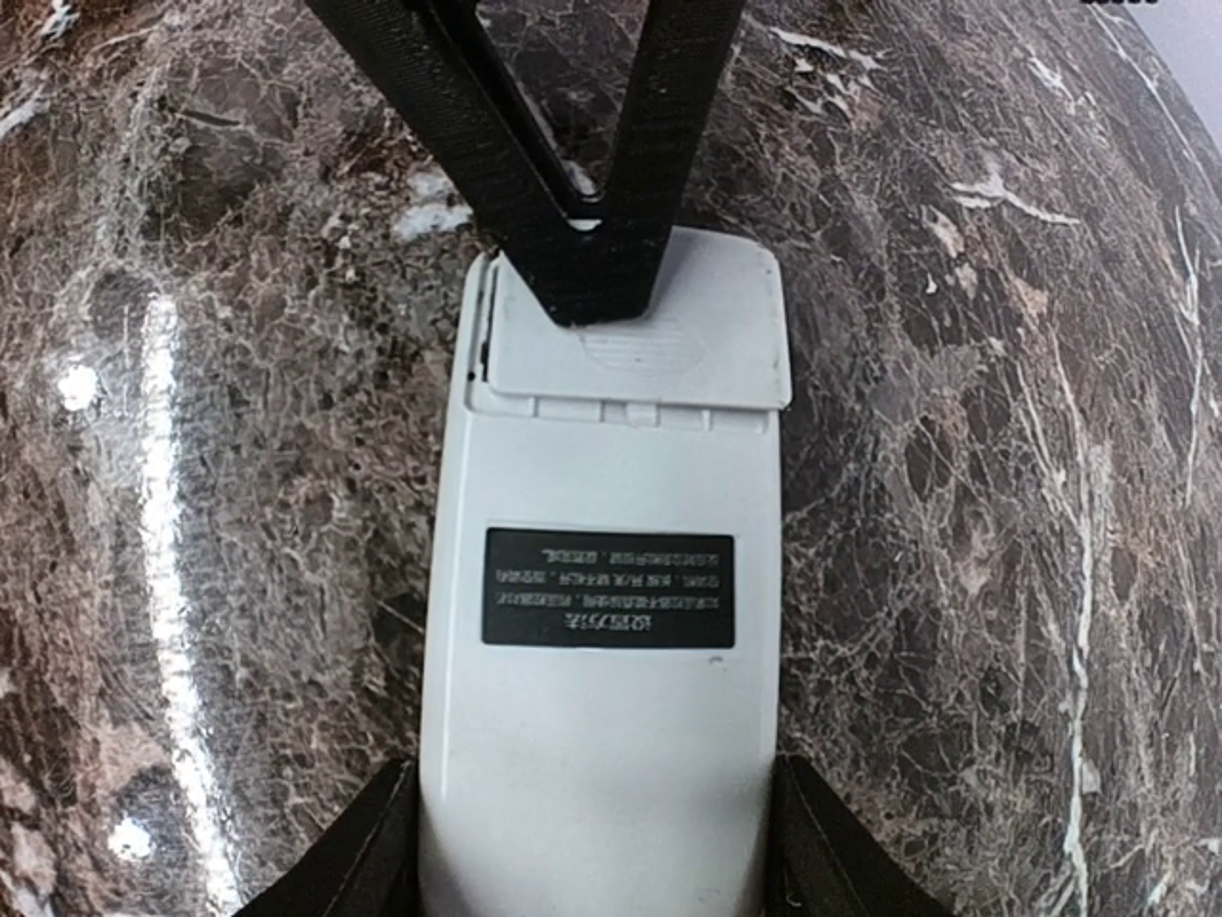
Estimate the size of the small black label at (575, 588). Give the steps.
Physical size ≈ 3.6 cm
Opposite edges: (483, 586), (733, 594)
Size in the image = √((733 − 483)² + (594 − 586)²) = 250 px
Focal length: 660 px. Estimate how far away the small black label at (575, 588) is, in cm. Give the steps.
Depth = focal length × physical size / size in the image = 660 × 3.6 / 250 = 9.5 cm
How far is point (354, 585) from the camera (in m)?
0.103
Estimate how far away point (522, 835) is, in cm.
8.2
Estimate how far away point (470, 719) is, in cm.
8.6
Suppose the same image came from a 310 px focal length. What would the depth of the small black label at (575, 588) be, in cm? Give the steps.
Depth = focal length × physical size / size in the image = 310 × 3.6 / 250 = 4.5 cm
